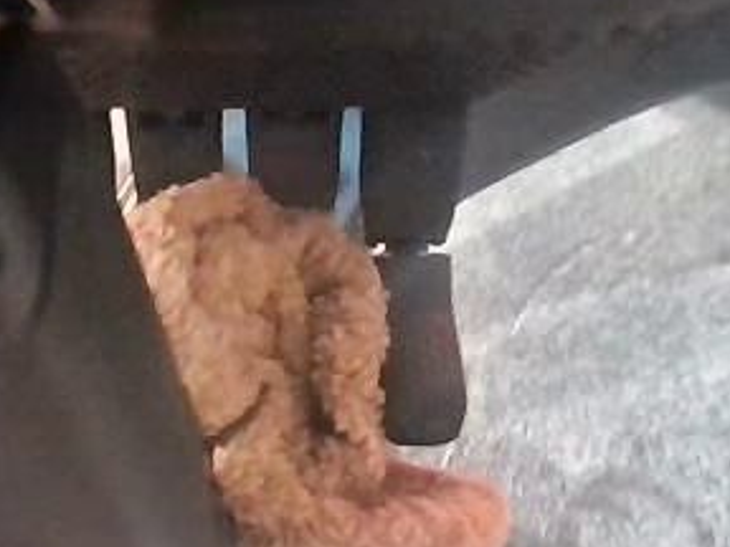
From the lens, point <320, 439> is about 3.6 inches away.
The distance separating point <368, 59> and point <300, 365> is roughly 1.6 inches.
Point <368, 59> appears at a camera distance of 2.6 inches.
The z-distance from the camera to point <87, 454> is 2.2 inches.
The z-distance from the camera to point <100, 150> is 2.3 inches.
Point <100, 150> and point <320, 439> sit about 1.8 inches from each other.
